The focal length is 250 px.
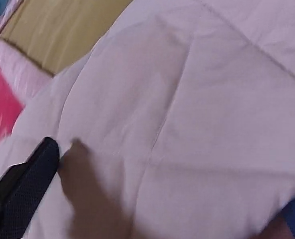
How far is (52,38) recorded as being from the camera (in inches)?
9.63

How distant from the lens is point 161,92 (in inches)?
4.45

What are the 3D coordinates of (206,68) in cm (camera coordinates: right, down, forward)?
(2.6, -2.3, 10.7)

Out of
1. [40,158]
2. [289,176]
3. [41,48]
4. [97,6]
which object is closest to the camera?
[289,176]

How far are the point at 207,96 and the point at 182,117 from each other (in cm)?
1.4

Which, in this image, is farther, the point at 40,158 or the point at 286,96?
the point at 40,158

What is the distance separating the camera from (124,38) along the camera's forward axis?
0.436ft

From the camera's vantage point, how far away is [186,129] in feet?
0.340

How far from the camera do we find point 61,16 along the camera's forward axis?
0.249m

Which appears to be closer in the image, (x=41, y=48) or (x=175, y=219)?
(x=175, y=219)

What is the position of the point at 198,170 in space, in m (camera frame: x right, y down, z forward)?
(0.020, 0.021, 0.096)

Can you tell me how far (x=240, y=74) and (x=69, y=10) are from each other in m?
0.213

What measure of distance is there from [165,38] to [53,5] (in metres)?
0.230

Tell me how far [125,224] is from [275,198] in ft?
0.215

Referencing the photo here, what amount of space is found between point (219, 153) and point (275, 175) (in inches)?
0.94

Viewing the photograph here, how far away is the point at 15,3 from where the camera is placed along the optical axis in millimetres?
380

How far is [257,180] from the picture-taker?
8.3 centimetres

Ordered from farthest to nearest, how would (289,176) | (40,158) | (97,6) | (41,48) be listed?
1. (41,48)
2. (97,6)
3. (40,158)
4. (289,176)

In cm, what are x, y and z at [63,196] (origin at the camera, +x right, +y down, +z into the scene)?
(-4.6, 4.4, 12.6)

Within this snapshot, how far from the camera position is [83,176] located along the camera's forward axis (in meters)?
0.122

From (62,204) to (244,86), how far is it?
11.0 centimetres

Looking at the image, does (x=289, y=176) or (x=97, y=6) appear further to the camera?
(x=97, y=6)

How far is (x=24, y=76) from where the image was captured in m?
0.239
